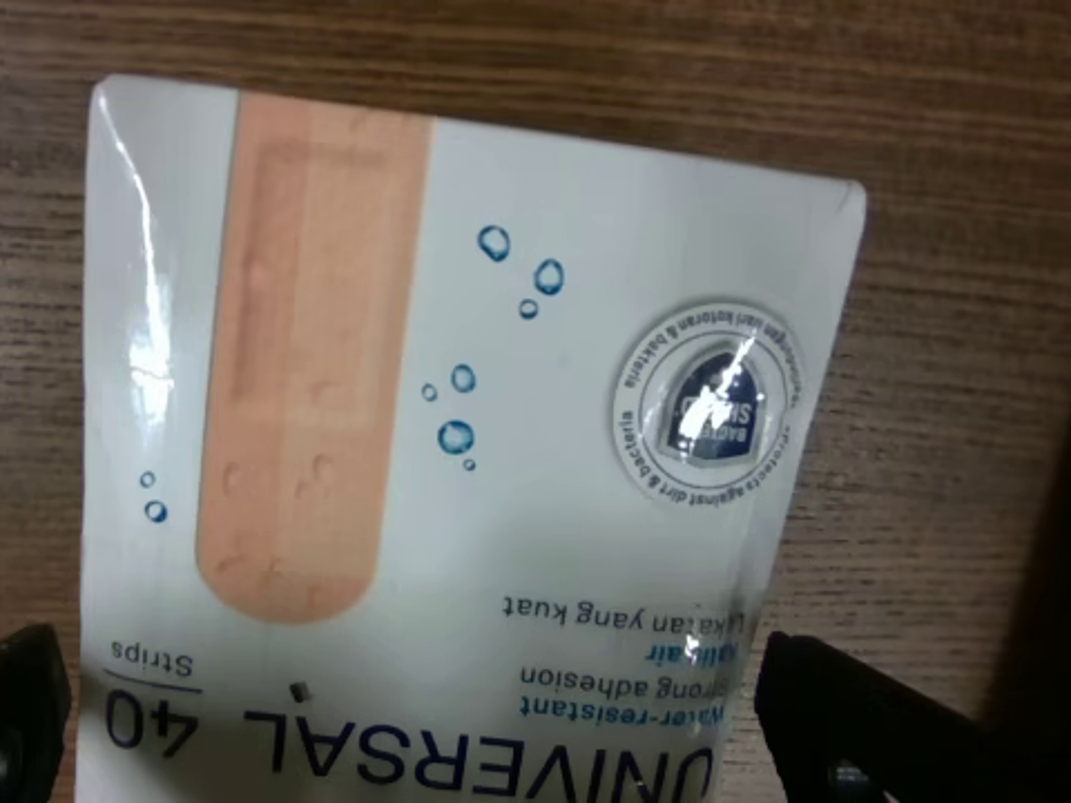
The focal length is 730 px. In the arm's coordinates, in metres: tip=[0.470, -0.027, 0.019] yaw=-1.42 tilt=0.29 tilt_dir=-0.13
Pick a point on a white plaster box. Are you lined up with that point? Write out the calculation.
White plaster box: at (471, 424)
Where the gripper would land: (429, 664)
Offset right in the image ~ 0.004 m
Offset up in the image ~ 0.034 m
Image right, in the arm's axes = (cos(yaw), sin(yaw)) = (cos(-1.42), sin(-1.42)) = (0.150, -0.989)
Image up, in the arm's axes = (-sin(yaw), cos(yaw)) = (0.989, 0.150)
Move = offset right * image right + offset up * image up = 0.004 * (0.150, -0.989) + 0.034 * (0.989, 0.150) = (0.034, 0.001) m
Target = tip + move = (0.470, -0.027) + (0.034, 0.001) = (0.504, -0.026) m
Distance to move = sqrt(0.034**2 + 0.001**2) = 0.034 m
Lined up (within 0.02 m)? 0.034 >= 0.02, so no
